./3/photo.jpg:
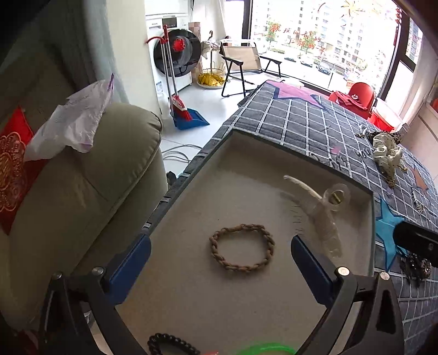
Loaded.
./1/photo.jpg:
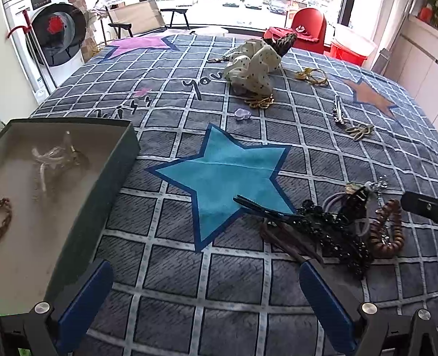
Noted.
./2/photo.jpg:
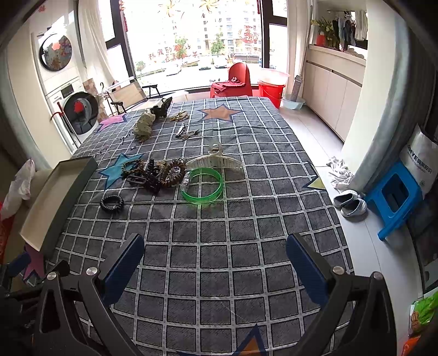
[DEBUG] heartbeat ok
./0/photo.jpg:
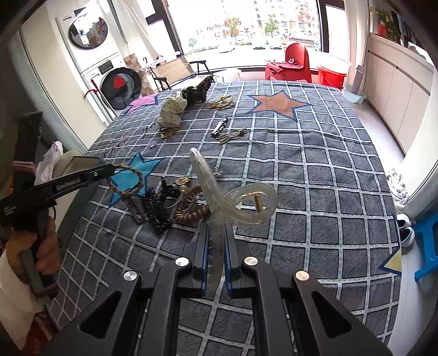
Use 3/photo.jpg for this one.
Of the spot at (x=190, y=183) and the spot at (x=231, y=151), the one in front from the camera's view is the spot at (x=190, y=183).
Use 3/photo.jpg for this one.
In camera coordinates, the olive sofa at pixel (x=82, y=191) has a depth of 290 millimetres.
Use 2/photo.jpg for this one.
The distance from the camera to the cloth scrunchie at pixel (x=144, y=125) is 445 millimetres.
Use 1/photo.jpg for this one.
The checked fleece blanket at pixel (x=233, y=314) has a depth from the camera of 127 millimetres.
